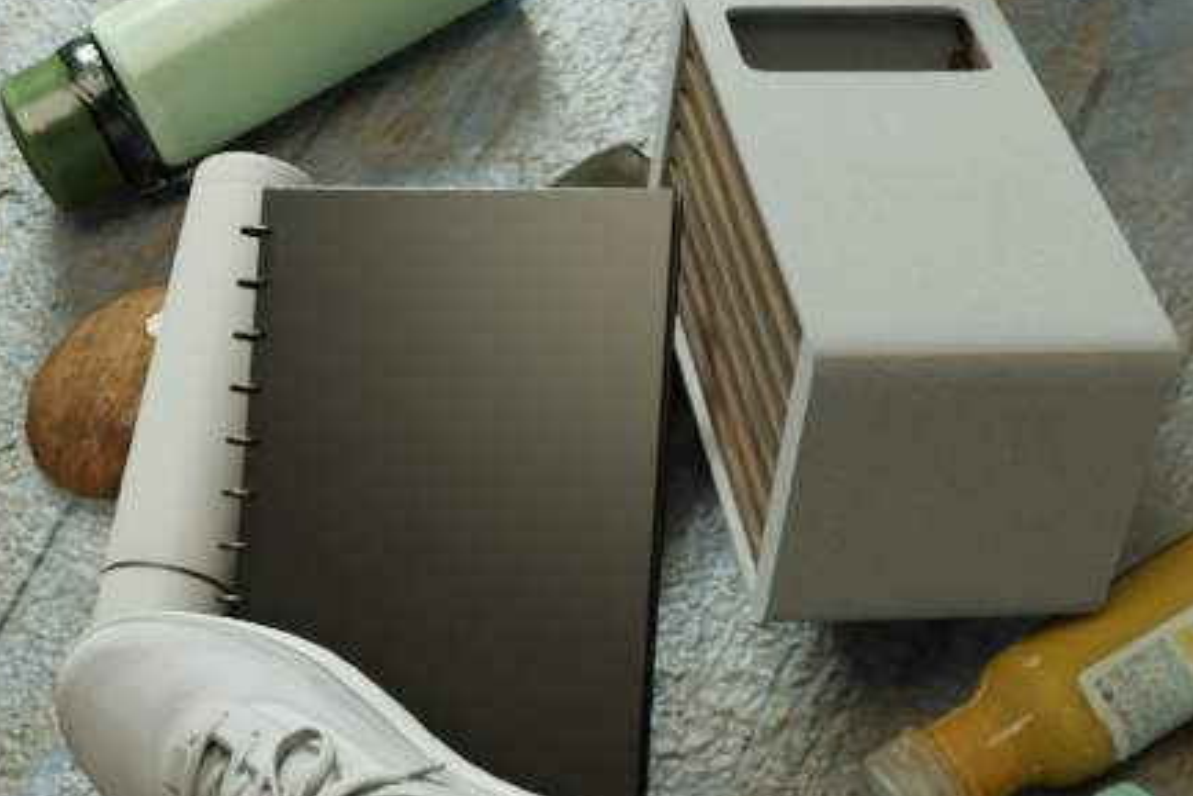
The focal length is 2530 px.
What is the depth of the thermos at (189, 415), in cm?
100.0
